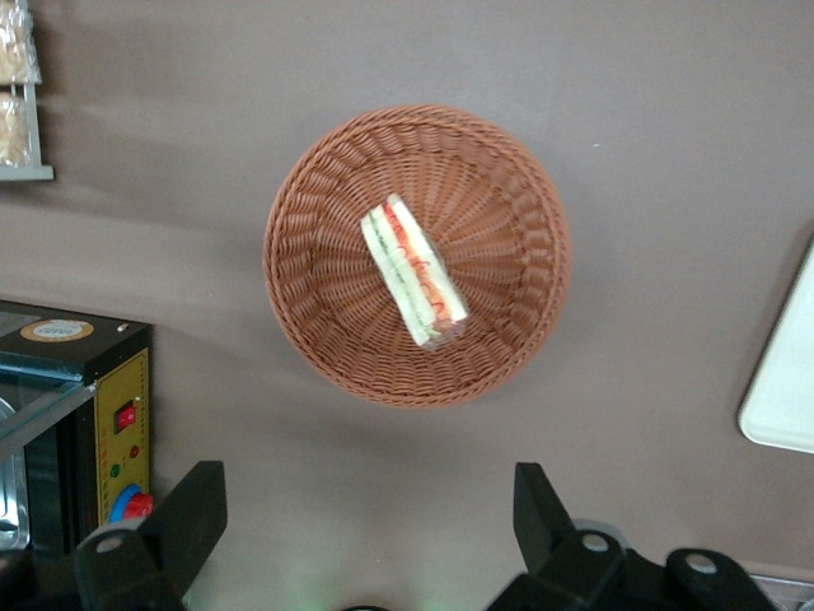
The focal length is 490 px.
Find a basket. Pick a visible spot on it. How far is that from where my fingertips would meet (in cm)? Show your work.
Where the fingertips would meet: at (373, 470), depth ~ 16.3 cm
Basket: at (416, 253), depth ~ 44.2 cm
Forward = object depth - fingertip depth = 44.2 - 16.3 = 27.9 cm
Right of the fingertips ~ 1.8 cm
Down from the fingertips ~ -10.4 cm
Straight-line distance = sqrt(forward**2 + right**2 + down**2) = sqrt(27.9**2 + 1.8**2 + (-10.4)**2) = 29.8 cm
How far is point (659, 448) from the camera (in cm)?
58.0
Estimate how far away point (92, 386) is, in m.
0.450
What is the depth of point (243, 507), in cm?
62.2
